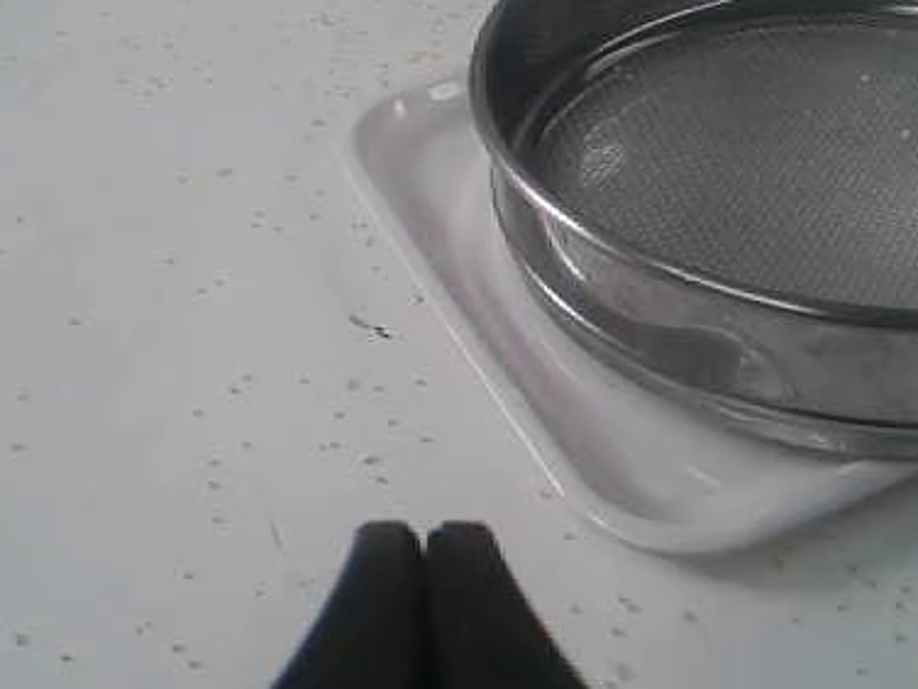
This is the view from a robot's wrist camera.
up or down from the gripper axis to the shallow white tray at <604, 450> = down
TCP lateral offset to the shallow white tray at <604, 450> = 4.7 centimetres to the right
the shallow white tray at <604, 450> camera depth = 29.1 centimetres
